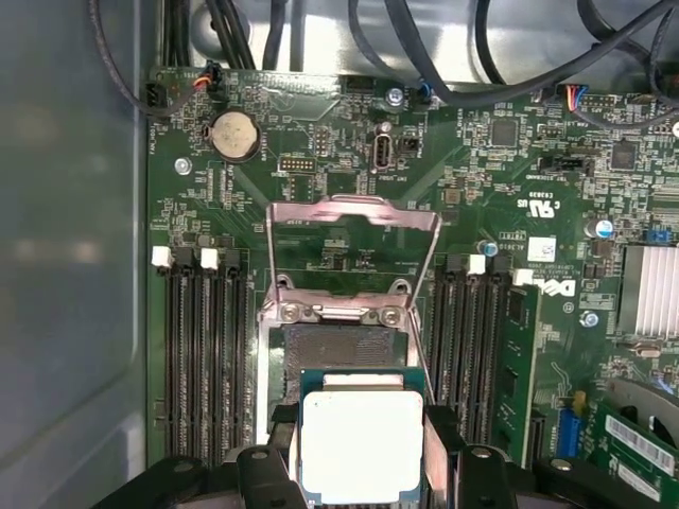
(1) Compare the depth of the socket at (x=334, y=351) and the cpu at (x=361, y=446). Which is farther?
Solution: socket
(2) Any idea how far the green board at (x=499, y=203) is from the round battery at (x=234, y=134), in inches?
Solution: 5.0
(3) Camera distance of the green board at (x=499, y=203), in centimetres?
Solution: 19.8
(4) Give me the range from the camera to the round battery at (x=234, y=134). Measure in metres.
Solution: 0.186
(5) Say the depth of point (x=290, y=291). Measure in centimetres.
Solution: 18.4
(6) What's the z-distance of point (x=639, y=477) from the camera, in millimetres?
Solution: 160
